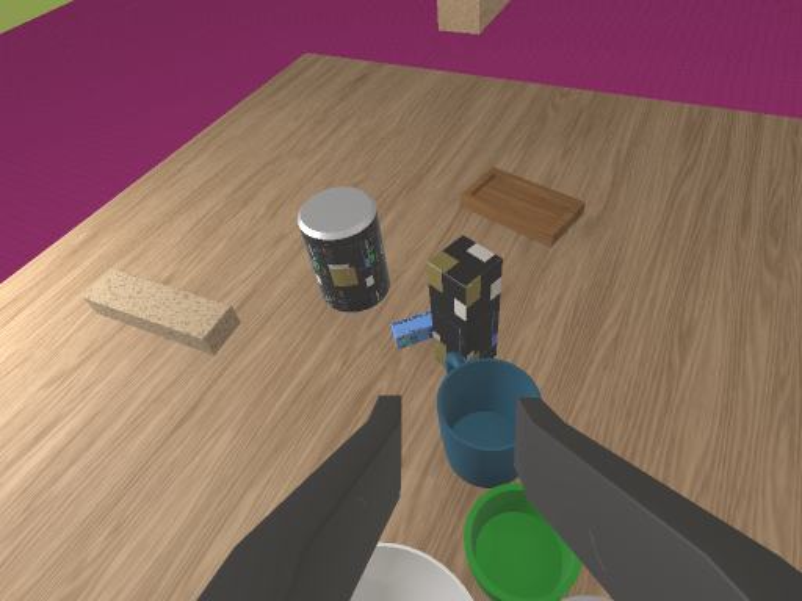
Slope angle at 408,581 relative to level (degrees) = 59
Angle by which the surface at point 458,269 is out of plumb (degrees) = 89
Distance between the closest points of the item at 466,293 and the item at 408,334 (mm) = 12
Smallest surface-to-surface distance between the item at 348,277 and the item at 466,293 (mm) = 90
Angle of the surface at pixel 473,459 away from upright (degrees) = 1
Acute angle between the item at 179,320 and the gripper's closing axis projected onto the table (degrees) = 23
